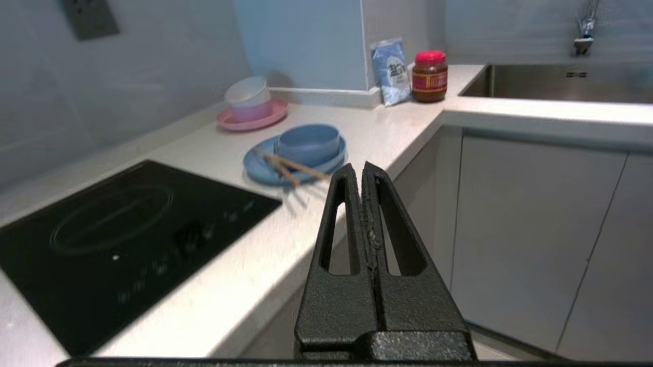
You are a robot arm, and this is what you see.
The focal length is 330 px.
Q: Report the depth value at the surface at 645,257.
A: Somewhere near 0.721 meters.
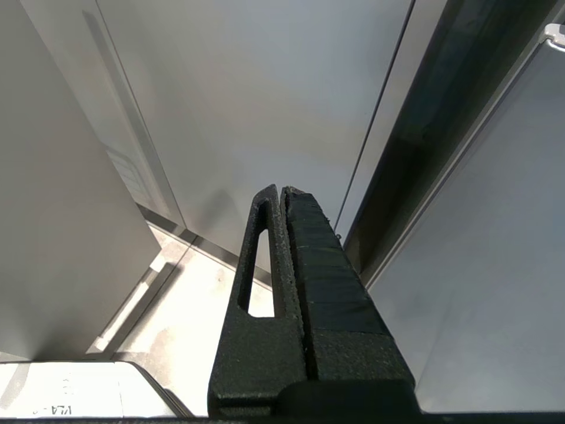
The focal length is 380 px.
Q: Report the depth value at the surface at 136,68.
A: Somewhere near 0.441 meters.
